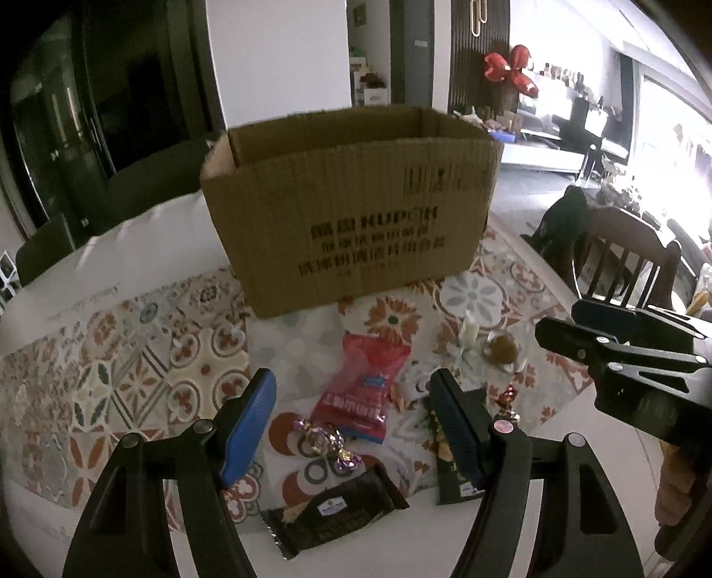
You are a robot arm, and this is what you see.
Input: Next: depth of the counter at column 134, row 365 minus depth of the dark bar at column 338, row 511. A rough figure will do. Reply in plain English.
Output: by 3 inches
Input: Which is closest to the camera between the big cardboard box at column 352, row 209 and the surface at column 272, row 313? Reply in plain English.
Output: The big cardboard box at column 352, row 209 is closest.
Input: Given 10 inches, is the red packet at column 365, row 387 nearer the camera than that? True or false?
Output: true
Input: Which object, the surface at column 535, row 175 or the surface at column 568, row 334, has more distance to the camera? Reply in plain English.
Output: The surface at column 535, row 175.
